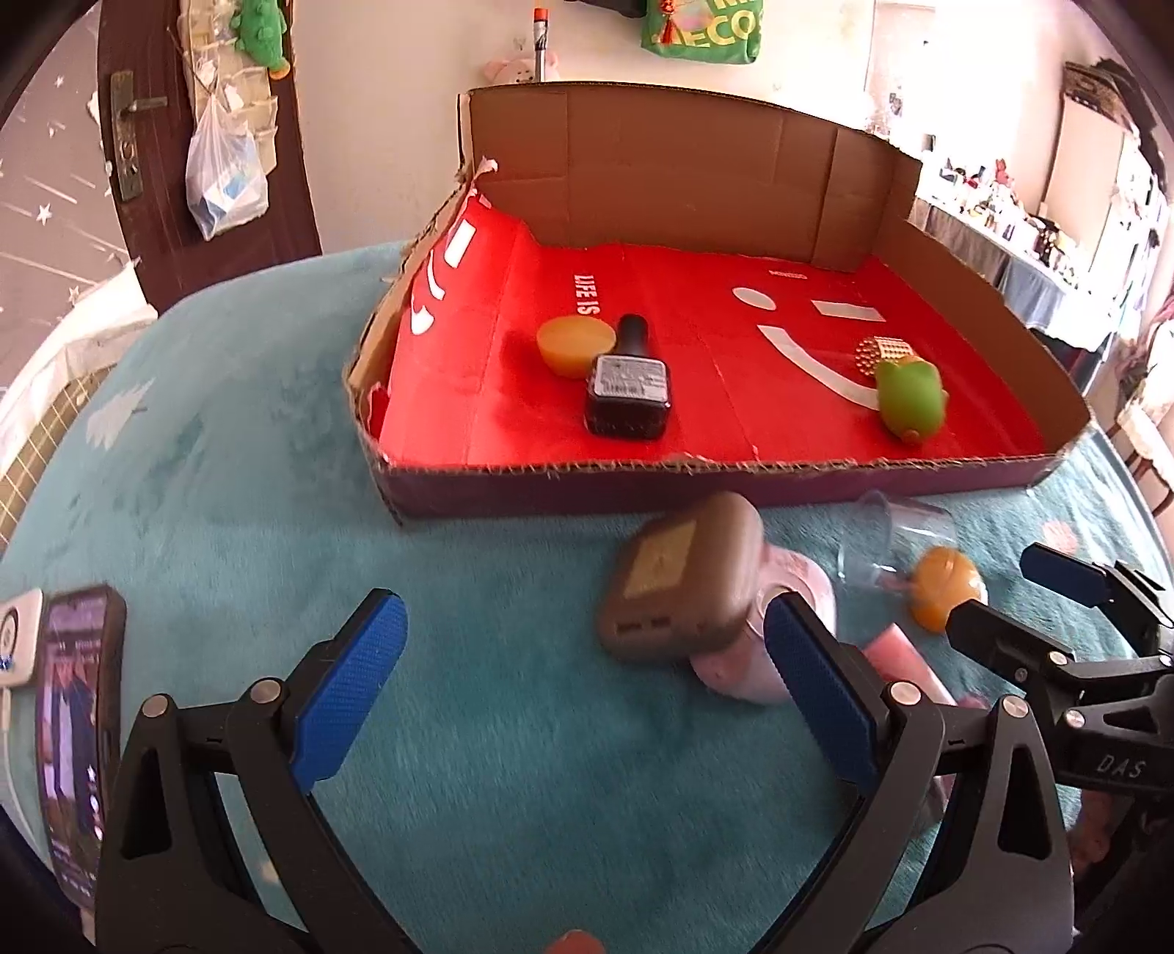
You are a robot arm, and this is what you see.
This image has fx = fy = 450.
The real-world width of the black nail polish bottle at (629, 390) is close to 3.3 cm.
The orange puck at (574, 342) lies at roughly 20.7 cm from the camera.
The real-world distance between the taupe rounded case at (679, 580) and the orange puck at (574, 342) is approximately 13.1 cm.
